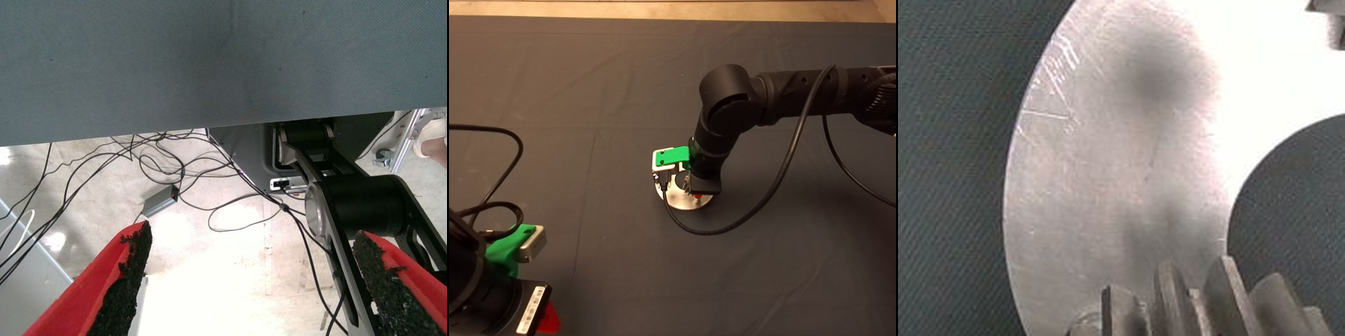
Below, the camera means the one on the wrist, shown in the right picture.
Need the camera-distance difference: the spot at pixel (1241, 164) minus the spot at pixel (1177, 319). Around 1.7 in
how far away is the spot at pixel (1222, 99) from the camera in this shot Around 4.8 in
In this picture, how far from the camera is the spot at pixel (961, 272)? Around 5.5 in
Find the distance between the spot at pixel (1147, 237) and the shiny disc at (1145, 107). Around 1.0 in
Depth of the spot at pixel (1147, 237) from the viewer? Around 5.0 in
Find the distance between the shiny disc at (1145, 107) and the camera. Around 4.8 in
